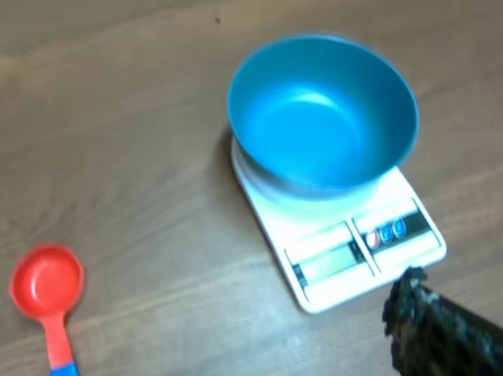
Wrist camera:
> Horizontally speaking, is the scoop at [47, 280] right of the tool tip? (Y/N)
N.
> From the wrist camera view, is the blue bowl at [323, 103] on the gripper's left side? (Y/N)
N.
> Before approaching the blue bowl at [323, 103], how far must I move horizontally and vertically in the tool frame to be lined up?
Right: 5.5 in / down: 3.3 in.
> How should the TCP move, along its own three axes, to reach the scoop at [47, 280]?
Left: 5.4 in / down: 8.4 in / forward: 9.2 in.
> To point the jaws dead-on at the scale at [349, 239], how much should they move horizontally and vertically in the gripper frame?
Right: 5.8 in / down: 7.1 in.
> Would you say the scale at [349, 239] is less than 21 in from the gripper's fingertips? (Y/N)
Y.
